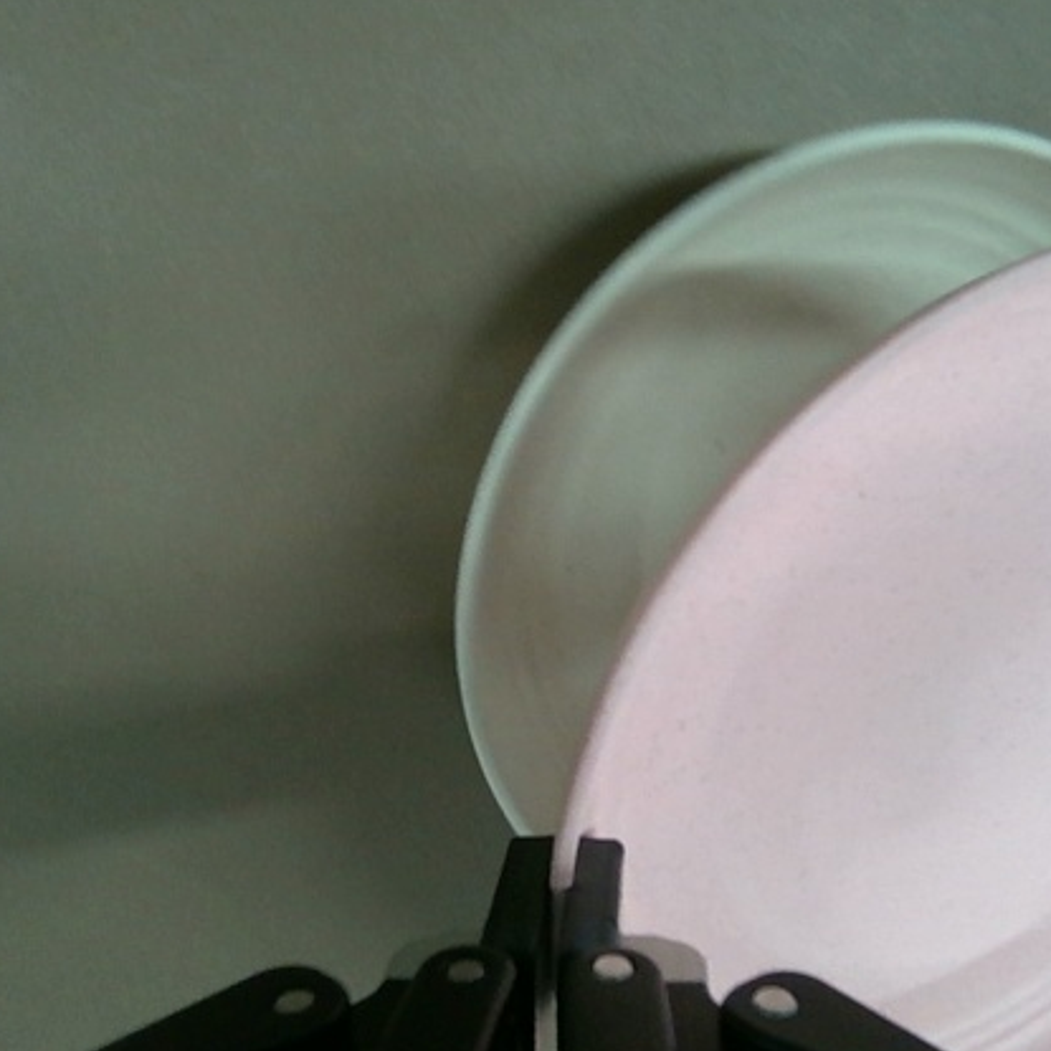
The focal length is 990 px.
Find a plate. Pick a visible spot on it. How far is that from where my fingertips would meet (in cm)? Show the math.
Where the fingertips would meet: pixel (561, 936), depth ≈ 16.4 cm
Plate: pixel (786, 269), depth ≈ 19.9 cm
Forward = object depth - fingertip depth = 19.9 - 16.4 = 3.5 cm
Right of the fingertips ≈ 4.3 cm
Down from the fingertips ≈ -12.2 cm
Distance = √(forward² + right² + down²) = √(3.5² + 4.3² + (-12.2)²) = 13.4 cm
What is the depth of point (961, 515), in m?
0.161
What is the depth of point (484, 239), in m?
0.189
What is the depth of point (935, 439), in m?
0.152
